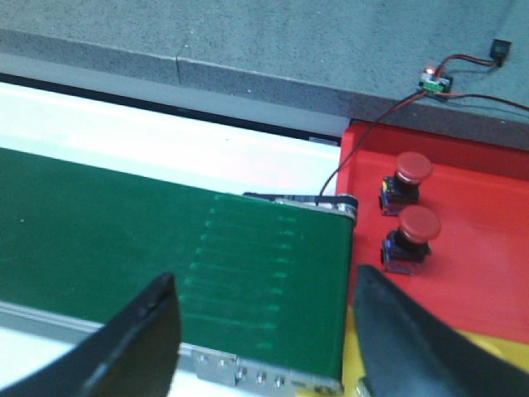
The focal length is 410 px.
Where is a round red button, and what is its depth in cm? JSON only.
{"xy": [419, 222], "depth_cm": 37.7}
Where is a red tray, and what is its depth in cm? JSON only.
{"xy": [473, 281], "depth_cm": 42.4}
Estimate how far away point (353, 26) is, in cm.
55.1
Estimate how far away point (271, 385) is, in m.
0.308
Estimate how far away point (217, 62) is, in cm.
48.6
